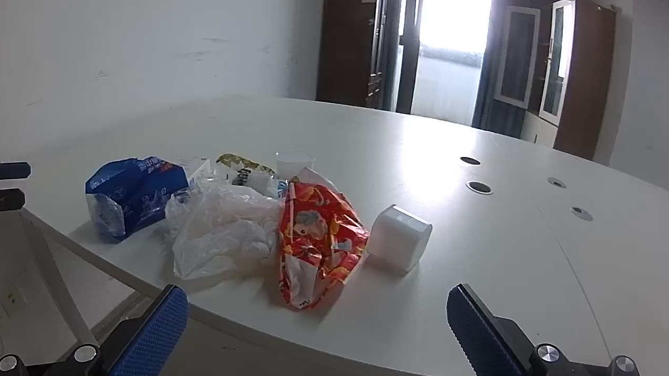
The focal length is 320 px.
- gripper aperture needed for the red-orange wrapper, in mm?
= 97
